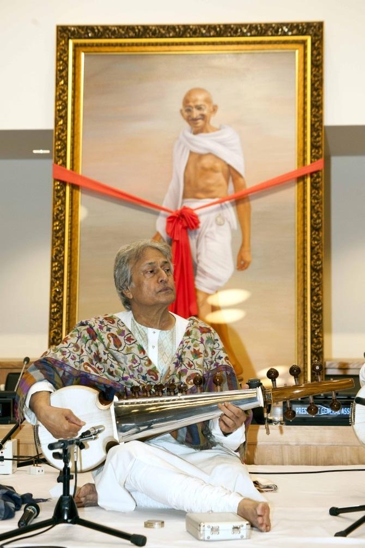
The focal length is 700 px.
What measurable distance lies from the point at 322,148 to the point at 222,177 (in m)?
0.67

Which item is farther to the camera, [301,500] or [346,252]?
[346,252]

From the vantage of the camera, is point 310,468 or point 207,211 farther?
point 207,211

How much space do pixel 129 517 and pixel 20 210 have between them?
379 cm

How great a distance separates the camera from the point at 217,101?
183 inches

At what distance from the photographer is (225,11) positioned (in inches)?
186

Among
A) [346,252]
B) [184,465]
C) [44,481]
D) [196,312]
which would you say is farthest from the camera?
[346,252]

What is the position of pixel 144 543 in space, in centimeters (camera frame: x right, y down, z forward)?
(-11, 79, 205)

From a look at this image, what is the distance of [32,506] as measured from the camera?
2303 millimetres

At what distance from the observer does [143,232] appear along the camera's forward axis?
4.64 metres

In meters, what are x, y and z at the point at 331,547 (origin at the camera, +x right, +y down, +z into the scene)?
(0.43, 0.80, 2.05)

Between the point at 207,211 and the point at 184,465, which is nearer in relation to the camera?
the point at 184,465

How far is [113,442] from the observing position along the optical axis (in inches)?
102

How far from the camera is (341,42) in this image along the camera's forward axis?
466 cm

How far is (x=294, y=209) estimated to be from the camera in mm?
4516

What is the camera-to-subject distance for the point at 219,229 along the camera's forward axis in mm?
4566

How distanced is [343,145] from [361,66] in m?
0.67

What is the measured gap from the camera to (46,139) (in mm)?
5062

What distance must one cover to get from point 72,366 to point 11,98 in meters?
2.69

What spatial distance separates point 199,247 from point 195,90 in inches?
41.3

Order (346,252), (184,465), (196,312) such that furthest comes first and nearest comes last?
(346,252), (196,312), (184,465)

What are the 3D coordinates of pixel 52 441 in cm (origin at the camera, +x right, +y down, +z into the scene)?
(-48, 61, 258)

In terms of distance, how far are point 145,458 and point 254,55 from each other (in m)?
3.10
